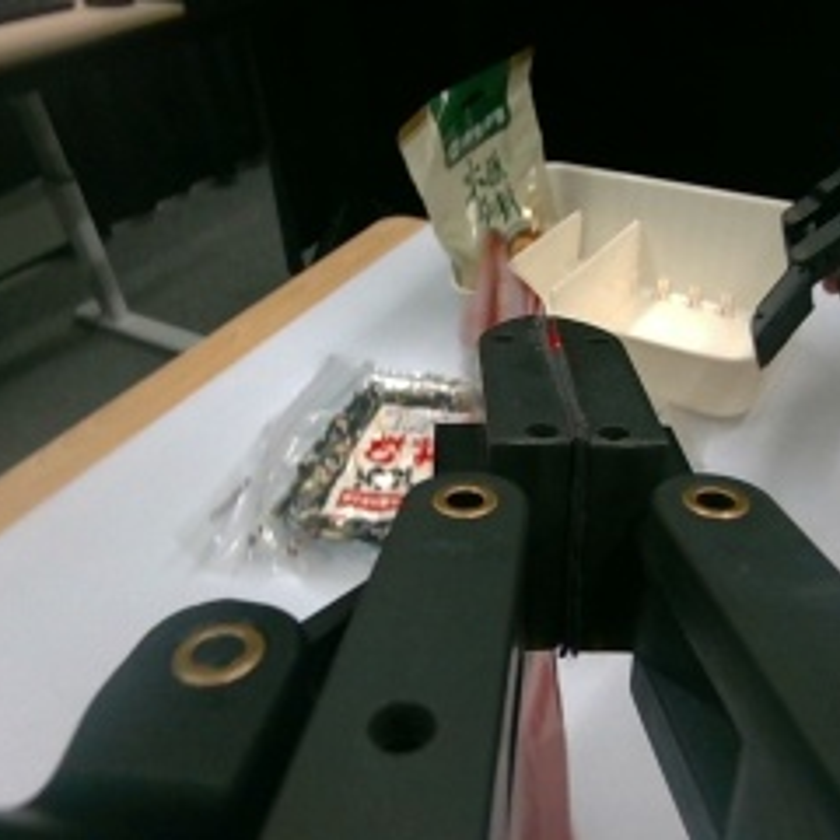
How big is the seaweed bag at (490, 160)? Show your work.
True span ≈ 12.3 cm
Edges: (458, 85), (525, 243)
Span in pixels = sqrt((525 - 458)^2 + (243 - 85)^2) = 172 px
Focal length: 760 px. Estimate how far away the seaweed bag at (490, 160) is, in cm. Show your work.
Distance = focal length * true span / span in pixels = 760 * 12.3 / 172 = 54.3 cm
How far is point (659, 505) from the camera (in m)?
0.079
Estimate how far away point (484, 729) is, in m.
0.051
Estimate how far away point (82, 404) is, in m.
1.686
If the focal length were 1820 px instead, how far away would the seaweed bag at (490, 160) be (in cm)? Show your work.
Distance = focal length * true span / span in pixels = 1820 * 12.3 / 172 = 130.2 cm
